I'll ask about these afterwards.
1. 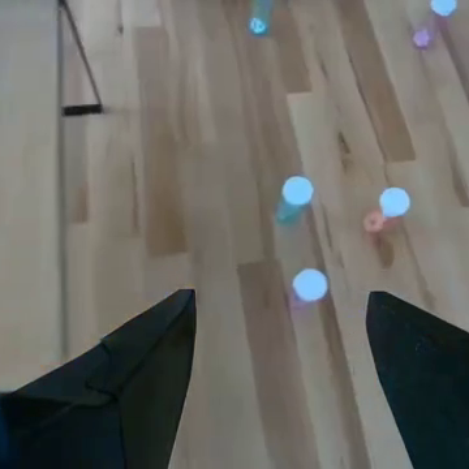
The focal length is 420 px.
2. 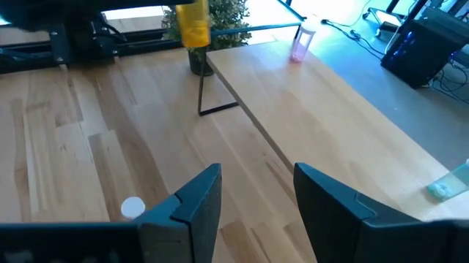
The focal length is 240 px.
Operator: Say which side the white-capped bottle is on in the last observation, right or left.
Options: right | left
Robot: left
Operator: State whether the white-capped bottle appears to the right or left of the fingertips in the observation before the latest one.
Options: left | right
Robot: right
